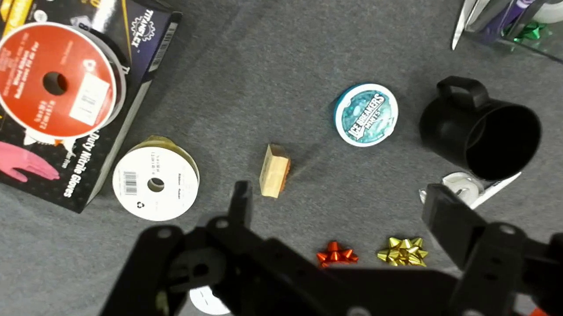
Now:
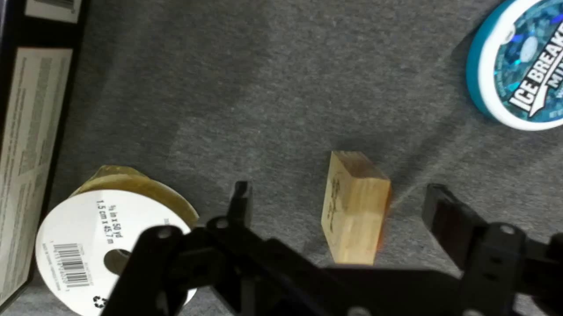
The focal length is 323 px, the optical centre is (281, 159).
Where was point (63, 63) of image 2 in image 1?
[148, 86]
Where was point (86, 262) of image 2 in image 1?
[138, 182]
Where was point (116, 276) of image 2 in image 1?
[151, 192]
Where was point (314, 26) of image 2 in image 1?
[266, 85]
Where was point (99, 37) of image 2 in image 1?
[164, 75]
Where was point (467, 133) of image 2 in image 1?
[333, 143]
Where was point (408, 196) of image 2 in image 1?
[303, 171]
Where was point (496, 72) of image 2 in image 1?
[342, 118]
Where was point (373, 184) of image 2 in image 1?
[281, 159]
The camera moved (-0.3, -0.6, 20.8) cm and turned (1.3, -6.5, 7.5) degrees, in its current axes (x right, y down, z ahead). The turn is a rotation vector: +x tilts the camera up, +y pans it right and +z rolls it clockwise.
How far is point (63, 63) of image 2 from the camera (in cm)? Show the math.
Match in image 1: (148, 86)
Lens distortion: small
Corrected for the turn = (148, 86) rotated by (-1.3, 6.5, -7.5) degrees = (182, 111)
Parallax in x = 182 - 63 = 119 px
Pixels from centre = 182 - 281 = -99 px
Depth = (focal length × move right - pixels from centre × move ahead) / parallax = (323 × (-0.3) - (-99) × 20.8) / 119 = (-96.9 - (-2059.2)) / 119 = 1962.3 / 119 = 16.5 cm
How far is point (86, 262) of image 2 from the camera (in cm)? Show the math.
Match in image 1: (138, 182)
Lens distortion: small
Corrected for the turn = (138, 182) rotated by (-1.3, 6.5, -7.5) degrees = (184, 204)
Parallax in x = 184 - 86 = 98 px
Pixels from centre = 184 - 281 = -97 px
Depth = (focal length × move right - pixels from centre × move ahead) / parallax = (323 × (-0.3) - (-97) × 20.8) / 98 = (-96.9 - (-2017.6)) / 98 = 1920.7 / 98 = 19.6 cm
